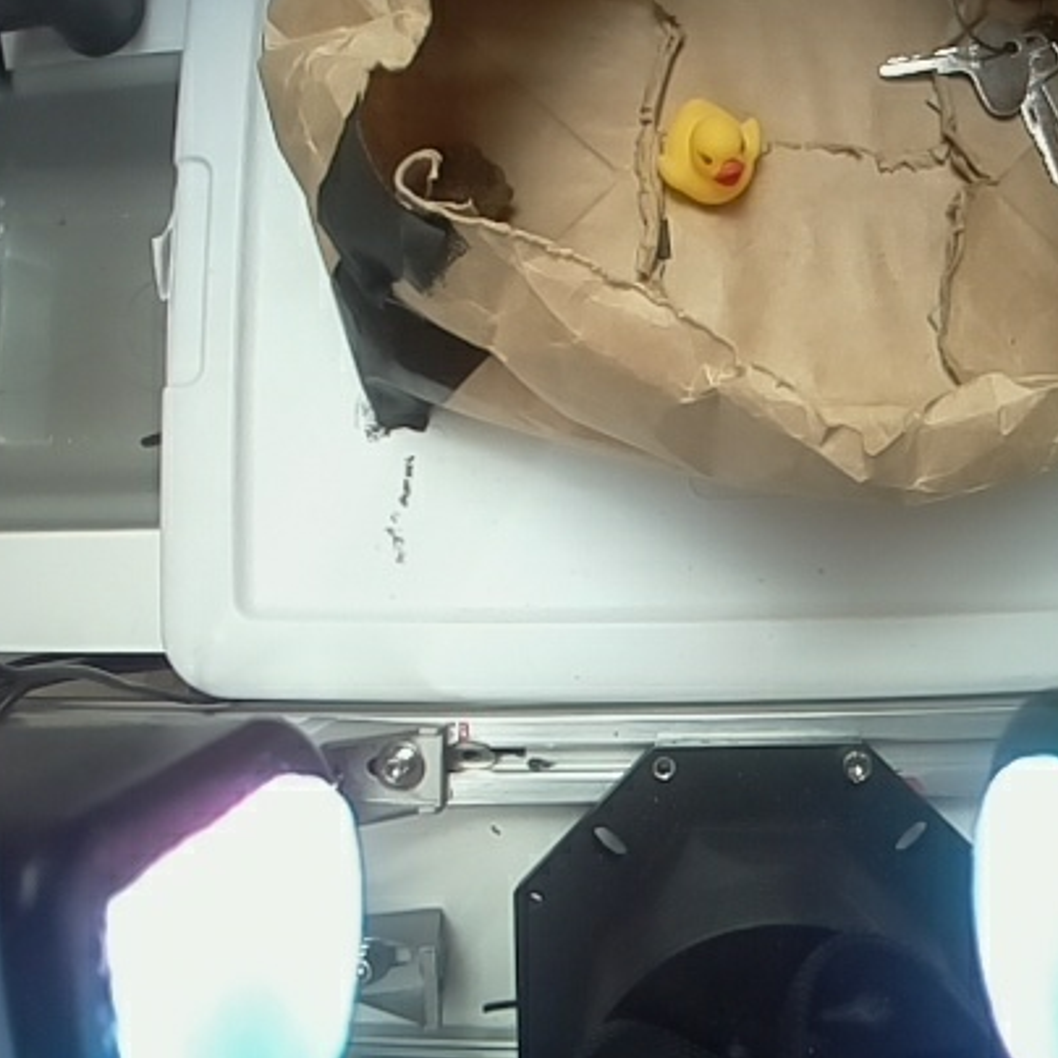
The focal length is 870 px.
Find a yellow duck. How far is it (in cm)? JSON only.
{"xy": [708, 161], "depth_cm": 27.5}
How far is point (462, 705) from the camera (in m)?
0.291
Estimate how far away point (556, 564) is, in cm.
29.3
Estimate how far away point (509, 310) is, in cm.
17.8
